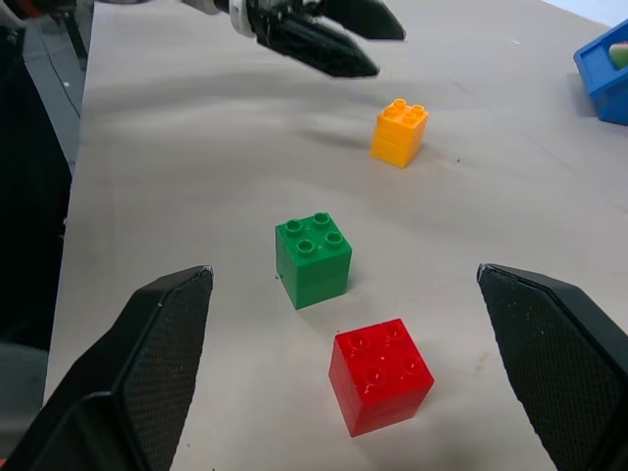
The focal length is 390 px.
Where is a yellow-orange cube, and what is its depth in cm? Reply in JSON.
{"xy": [402, 122], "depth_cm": 29.7}
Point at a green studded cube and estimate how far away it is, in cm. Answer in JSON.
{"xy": [312, 252], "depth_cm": 19.7}
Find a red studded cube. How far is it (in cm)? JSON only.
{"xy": [380, 377], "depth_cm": 15.0}
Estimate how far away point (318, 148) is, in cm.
33.4
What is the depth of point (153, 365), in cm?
6.6
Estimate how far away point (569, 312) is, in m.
0.07
